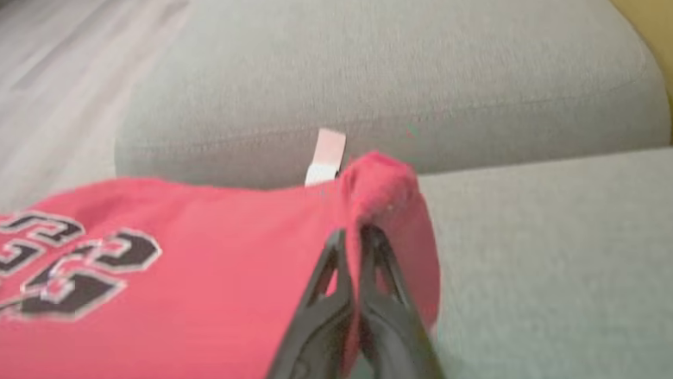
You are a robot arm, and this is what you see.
What's the depth to the spot at pixel column 506, row 206? -> about 231mm
What's the depth to the spot at pixel column 520, row 49? -> about 374mm
What's the depth to the spot at pixel column 372, row 88? -> about 383mm
What's the depth to the spot at pixel column 535, row 348? -> about 162mm
What's the depth to the spot at pixel column 331, row 39? -> about 433mm
What's the depth to the spot at pixel column 424, row 9? -> about 436mm
